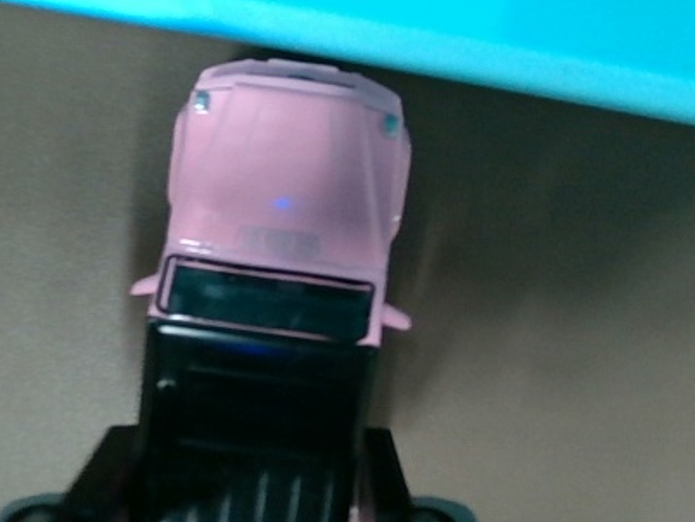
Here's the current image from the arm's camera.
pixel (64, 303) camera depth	16.9 cm
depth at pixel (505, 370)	17.7 cm
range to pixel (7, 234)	16.4 cm
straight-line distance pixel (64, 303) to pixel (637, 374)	14.9 cm
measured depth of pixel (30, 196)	16.3 cm
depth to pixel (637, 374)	17.9 cm
